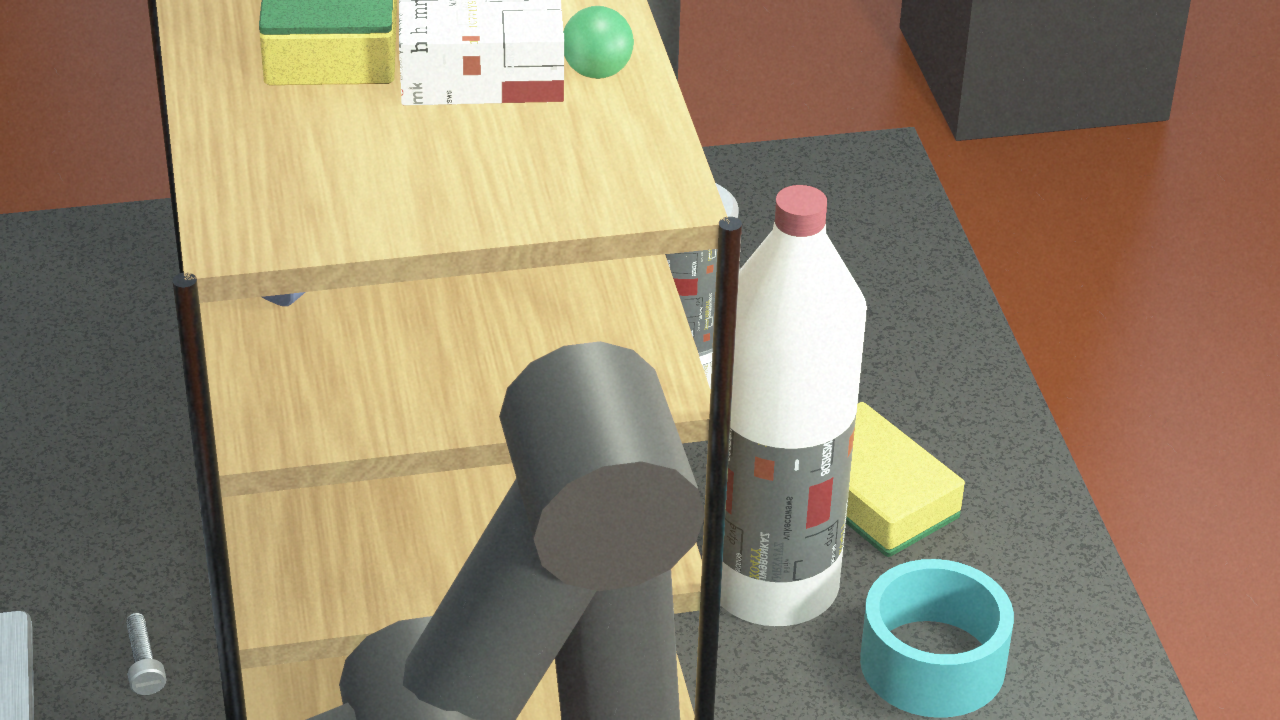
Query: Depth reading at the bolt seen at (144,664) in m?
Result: Approx. 1.61 meters.
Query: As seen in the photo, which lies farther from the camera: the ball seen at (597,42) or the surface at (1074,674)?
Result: The surface at (1074,674).
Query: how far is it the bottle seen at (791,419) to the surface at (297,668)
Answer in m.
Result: Approx. 0.35 meters.
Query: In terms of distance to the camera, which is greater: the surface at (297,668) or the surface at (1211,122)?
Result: The surface at (1211,122).
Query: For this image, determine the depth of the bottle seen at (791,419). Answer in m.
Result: Approx. 1.56 meters.
